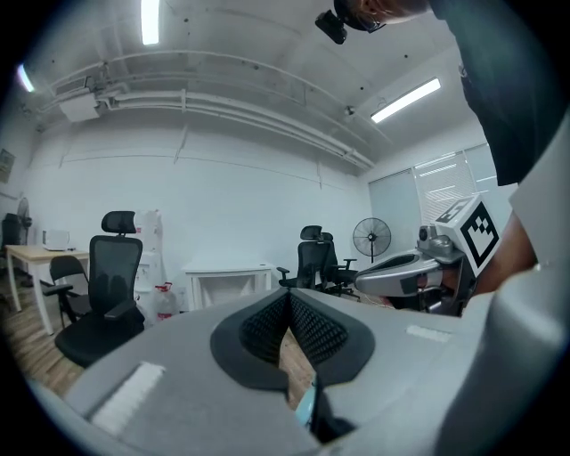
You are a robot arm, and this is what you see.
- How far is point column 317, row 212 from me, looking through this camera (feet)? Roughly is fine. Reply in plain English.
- About 7ft.
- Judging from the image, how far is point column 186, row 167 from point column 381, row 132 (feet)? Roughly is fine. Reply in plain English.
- Around 10ft.
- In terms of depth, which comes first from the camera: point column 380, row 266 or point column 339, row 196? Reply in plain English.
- Going with point column 380, row 266.
